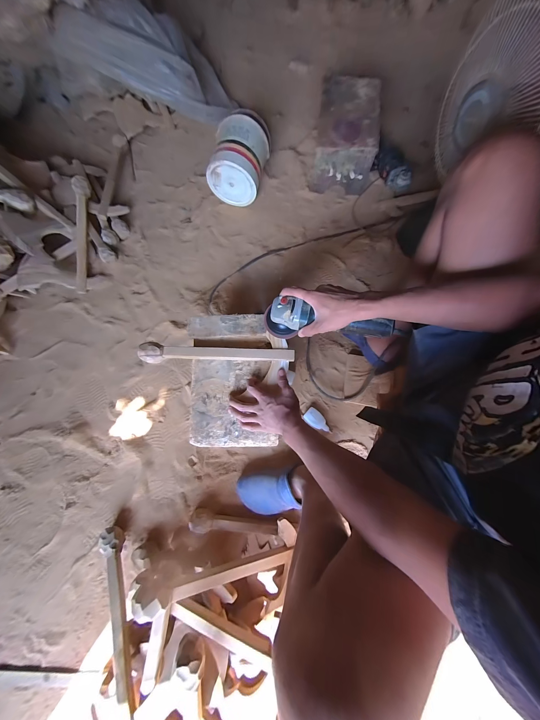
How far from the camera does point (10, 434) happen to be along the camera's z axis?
0.700 m

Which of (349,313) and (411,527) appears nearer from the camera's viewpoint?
(411,527)

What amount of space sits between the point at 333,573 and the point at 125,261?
1023 mm

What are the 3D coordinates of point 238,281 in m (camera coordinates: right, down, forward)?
(-0.113, -0.278, 0.835)

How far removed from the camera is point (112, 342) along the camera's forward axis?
30.90 inches

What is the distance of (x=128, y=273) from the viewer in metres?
0.842

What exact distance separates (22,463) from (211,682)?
71.6 cm

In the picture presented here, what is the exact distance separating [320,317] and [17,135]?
1.374 metres

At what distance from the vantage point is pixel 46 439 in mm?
697

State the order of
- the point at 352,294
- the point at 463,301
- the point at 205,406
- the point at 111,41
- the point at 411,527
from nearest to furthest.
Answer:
the point at 411,527, the point at 463,301, the point at 352,294, the point at 205,406, the point at 111,41

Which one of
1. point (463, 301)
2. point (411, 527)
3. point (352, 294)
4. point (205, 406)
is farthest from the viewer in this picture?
point (205, 406)

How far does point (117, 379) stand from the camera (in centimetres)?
75.4

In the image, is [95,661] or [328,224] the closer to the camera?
[95,661]

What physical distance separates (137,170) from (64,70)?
0.312 metres

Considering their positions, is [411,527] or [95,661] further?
[95,661]

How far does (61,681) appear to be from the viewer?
553 mm

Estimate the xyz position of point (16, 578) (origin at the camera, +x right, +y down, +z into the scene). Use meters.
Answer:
(-0.649, 0.558, 0.605)

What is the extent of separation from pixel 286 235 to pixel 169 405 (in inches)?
28.63

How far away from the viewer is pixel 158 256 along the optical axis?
859mm

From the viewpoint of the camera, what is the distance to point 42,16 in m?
0.656

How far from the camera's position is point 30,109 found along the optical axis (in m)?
0.923

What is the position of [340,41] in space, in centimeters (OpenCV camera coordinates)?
(31.0, -139.5, 103.8)

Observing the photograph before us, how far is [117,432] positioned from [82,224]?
2.310 feet
